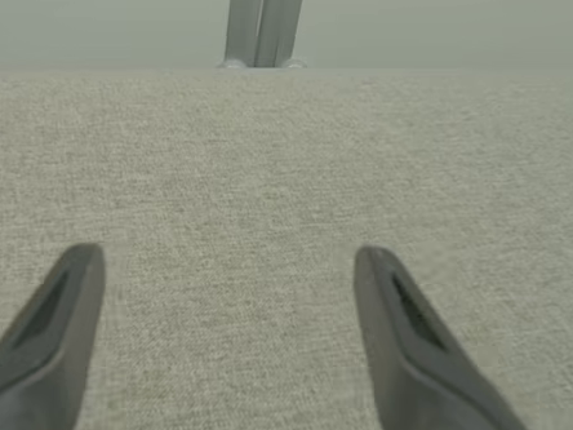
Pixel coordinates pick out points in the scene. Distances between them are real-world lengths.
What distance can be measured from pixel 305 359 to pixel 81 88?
19.7 cm

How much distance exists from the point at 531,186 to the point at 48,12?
482mm

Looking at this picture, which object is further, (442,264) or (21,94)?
(21,94)

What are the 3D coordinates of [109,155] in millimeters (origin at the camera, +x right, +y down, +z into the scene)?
(-70, -24, 246)

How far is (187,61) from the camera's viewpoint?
0.653 meters

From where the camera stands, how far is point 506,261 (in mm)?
228

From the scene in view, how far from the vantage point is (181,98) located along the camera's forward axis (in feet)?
1.003

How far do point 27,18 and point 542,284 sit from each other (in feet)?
1.729

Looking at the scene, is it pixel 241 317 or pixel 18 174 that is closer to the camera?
pixel 241 317

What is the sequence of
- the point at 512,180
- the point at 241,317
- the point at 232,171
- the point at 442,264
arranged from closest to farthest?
the point at 241,317
the point at 442,264
the point at 232,171
the point at 512,180

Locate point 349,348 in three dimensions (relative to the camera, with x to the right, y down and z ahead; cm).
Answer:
(1.8, 3.8, 18.3)

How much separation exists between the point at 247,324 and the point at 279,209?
0.196 ft

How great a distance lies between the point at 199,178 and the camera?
24.0 centimetres

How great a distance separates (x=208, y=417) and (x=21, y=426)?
90 mm

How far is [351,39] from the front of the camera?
2.300ft

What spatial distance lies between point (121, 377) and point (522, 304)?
12.9cm

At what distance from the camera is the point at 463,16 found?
0.724 metres

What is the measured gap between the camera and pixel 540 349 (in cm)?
19.7

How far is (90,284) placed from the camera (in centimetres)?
9.4

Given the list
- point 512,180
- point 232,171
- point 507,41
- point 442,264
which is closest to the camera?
point 442,264

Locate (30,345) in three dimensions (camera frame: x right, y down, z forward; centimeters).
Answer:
(-3.3, 1.7, 7.9)

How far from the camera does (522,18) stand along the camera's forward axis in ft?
2.457

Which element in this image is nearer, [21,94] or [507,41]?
[21,94]
